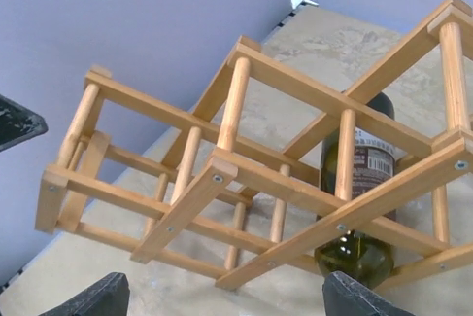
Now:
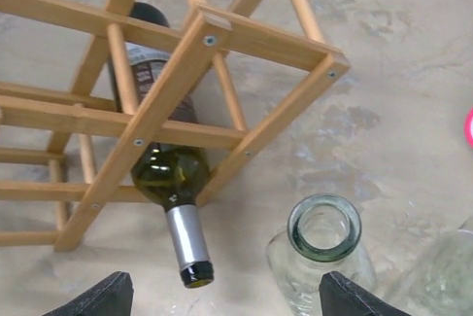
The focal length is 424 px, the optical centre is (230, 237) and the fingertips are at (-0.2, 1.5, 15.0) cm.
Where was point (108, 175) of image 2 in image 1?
[298, 243]
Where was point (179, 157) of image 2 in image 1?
[368, 247]
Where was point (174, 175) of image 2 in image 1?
[356, 261]
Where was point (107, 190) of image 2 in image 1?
[290, 254]
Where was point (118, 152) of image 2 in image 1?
[318, 229]
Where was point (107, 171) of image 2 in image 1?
[299, 240]
